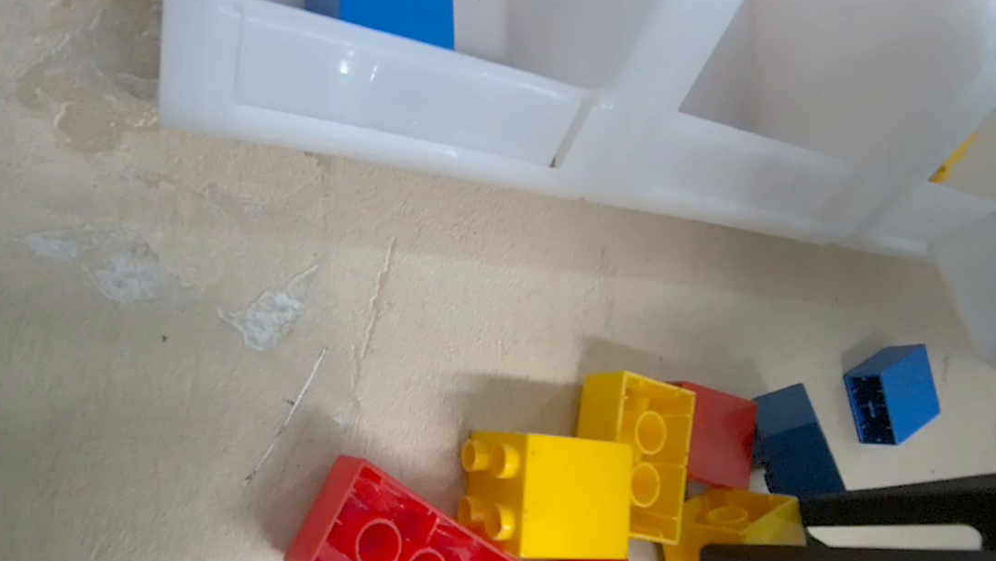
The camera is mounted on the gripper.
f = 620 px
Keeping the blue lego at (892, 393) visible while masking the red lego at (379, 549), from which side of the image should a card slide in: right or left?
left
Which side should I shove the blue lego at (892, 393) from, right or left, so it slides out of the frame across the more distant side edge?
right
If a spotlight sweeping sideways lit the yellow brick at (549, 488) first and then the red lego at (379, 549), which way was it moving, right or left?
left
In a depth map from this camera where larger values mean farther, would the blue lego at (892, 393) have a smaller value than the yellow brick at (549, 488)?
no
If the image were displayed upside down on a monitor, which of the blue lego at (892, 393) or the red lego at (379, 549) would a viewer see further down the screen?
the blue lego
